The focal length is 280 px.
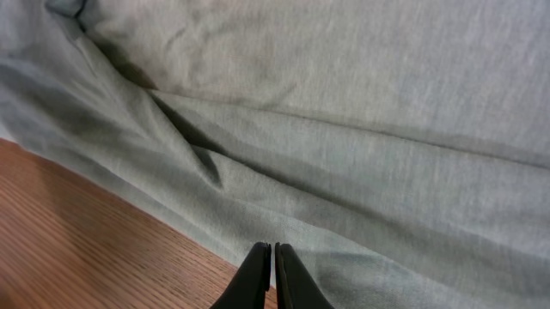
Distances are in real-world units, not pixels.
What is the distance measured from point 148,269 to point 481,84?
0.19 m

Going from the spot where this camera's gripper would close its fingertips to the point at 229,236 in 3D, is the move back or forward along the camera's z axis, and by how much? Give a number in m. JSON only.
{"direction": "forward", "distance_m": 0.033}

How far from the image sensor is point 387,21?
0.09m

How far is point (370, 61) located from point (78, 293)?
0.849ft

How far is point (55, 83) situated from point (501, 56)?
0.22 metres

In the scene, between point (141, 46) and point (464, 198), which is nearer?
point (464, 198)

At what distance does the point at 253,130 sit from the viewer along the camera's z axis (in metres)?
0.12

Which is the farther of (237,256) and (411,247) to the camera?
(237,256)

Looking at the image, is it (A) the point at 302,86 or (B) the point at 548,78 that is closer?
(B) the point at 548,78

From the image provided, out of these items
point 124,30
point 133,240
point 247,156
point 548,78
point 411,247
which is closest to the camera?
point 548,78

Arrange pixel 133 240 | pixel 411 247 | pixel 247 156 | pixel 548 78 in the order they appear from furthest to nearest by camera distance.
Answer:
pixel 133 240, pixel 247 156, pixel 411 247, pixel 548 78

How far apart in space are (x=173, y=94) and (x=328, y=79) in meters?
0.08

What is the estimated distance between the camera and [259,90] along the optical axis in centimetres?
11.8

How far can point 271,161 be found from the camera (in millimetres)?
121

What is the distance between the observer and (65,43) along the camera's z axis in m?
0.15

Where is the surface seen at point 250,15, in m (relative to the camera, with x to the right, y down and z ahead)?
(-0.009, -0.057, 0.114)

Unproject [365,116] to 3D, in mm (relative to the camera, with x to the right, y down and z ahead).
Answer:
(34, -14, 102)

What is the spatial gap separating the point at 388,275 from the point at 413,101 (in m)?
0.07

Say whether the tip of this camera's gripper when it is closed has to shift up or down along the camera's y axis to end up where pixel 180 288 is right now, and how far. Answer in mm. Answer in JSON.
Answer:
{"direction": "down", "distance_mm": 44}

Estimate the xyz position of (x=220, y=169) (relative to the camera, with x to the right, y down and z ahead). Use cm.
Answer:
(-2.3, 0.7, 12.6)

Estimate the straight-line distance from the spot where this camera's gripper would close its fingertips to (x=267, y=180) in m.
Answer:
0.03

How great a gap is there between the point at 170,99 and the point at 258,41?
0.05 metres

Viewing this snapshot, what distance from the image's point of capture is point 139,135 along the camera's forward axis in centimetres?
14.5

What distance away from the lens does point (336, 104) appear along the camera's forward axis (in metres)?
0.10

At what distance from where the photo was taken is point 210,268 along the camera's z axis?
0.15m

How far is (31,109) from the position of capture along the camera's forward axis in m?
0.18

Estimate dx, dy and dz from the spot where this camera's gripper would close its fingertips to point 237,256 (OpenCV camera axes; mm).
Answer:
(-16, 12, 34)
